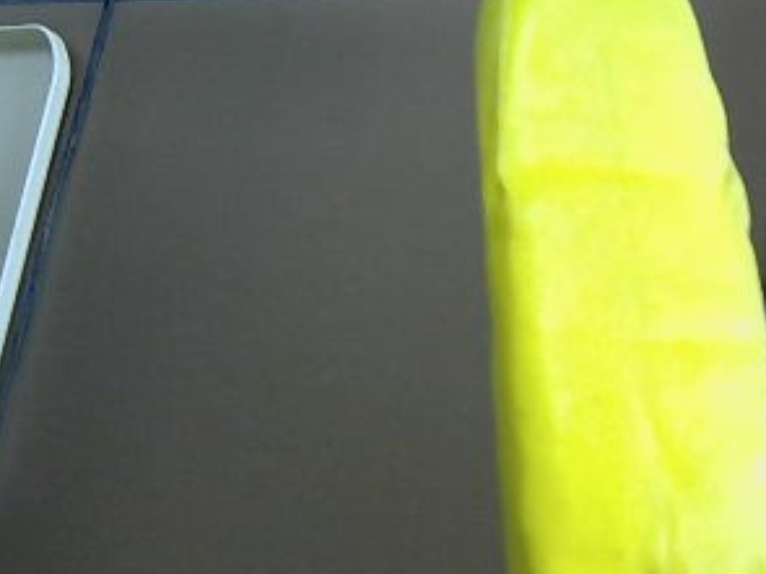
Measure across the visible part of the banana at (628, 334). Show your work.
True span ≈ 3.3 cm
Edge pixels: (495, 347), (764, 321)
Apparent span = √((764 - 495)² + (347 - 321)²) = 270 px
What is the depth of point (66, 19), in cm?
66.0
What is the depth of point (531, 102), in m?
0.153
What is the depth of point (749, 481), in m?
0.137
